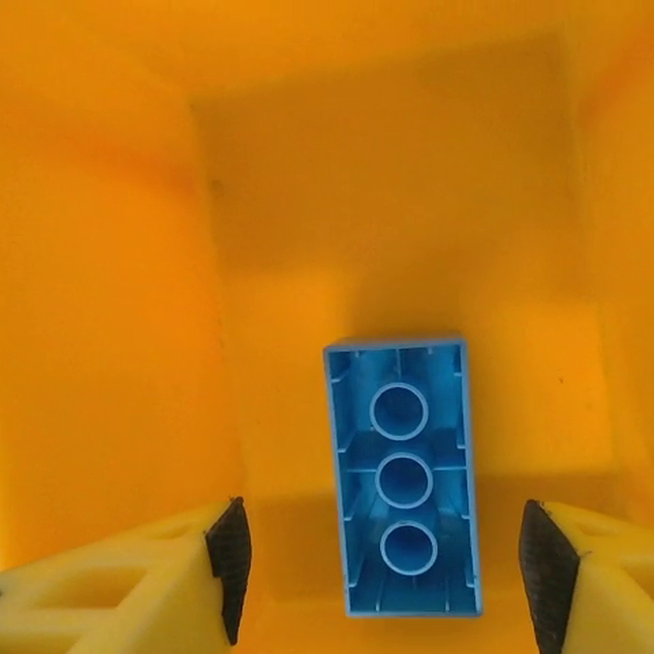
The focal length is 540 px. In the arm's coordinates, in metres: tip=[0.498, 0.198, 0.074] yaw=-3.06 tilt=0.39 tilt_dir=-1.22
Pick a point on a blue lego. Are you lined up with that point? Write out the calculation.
Blue lego: pixel (401, 470)
Spot straight below the gripper: (395, 476)
Error right in the picture ~ 0.001 m
Error up in the picture ~ -0.001 m
Picture right, in the arm's axes = (cos(yaw), sin(yaw)) = (cos(-3.06), sin(-3.06)) = (-0.997, -0.082)
Picture up, in the arm's axes = (-sin(yaw), cos(yaw)) = (0.082, -0.997)
Move = error right * picture right + error up * picture up = 0.001 * (-0.997, -0.082) + (-0.001) * (0.082, -0.997) = (-0.001, 0.001) m
Goal = tip + move = (0.498, 0.198) + (-0.001, 0.001) = (0.497, 0.199) m
Distance to move = sqrt((-0.001)**2 + 0.001**2) = 0.001 m
Lined up (within 0.02 m)? 0.001 < 0.02, so yes
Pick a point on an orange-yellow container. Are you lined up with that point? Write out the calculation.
Orange-yellow container: pixel (96, 312)
Spot straight below the gripper: (395, 476)
Error right in the picture ~ -0.061 m
Error up in the picture ~ 0.037 m
Picture right, in the arm's axes = (cos(yaw), sin(yaw)) = (cos(-3.06), sin(-3.06)) = (-0.997, -0.082)
Picture up, in the arm's axes = (-sin(yaw), cos(yaw)) = (0.082, -0.997)
Move = error right * picture right + error up * picture up = -0.061 * (-0.997, -0.082) + 0.037 * (0.082, -0.997) = (0.064, -0.032) m
Goal = tip + move = (0.498, 0.198) + (0.064, -0.032) = (0.562, 0.166) m
Distance to move = sqrt(0.064**2 + (-0.032)**2) = 0.072 m
Lined up (within 0.02 m)? 0.072 >= 0.02, so no
